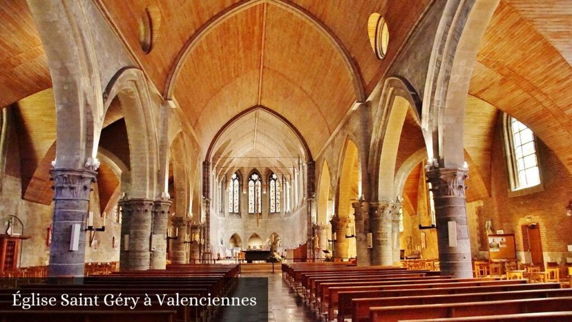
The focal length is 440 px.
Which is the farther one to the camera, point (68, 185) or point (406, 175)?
point (406, 175)

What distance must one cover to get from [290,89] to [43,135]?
12.5m

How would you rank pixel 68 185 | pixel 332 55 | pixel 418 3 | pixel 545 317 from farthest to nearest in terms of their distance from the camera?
pixel 332 55
pixel 418 3
pixel 68 185
pixel 545 317

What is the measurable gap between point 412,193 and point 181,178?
13213 millimetres

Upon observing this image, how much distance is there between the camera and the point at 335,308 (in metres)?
7.68

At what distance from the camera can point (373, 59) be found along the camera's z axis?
15719 mm

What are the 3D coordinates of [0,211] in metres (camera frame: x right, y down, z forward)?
(-10.87, 1.90, 16.59)

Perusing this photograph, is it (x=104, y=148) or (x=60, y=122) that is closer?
(x=60, y=122)

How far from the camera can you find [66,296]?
587 cm

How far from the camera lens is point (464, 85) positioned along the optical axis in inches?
410

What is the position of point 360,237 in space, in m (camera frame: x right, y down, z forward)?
(2.79, 2.90, 16.44)

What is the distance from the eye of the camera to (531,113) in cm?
1333

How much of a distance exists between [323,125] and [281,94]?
333cm

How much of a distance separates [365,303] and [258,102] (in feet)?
78.5

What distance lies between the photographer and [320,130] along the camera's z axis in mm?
25547

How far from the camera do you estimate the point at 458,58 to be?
10070 millimetres

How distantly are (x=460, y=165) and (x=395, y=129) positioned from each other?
15.9 ft

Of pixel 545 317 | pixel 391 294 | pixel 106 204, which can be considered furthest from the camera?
pixel 106 204

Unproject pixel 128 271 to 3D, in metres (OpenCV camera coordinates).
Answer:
(-4.47, 3.13, 12.37)

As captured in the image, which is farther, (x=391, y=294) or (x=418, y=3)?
(x=418, y=3)

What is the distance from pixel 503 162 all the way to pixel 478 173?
1228 millimetres

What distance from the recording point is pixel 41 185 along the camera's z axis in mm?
18500

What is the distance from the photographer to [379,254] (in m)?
15.8
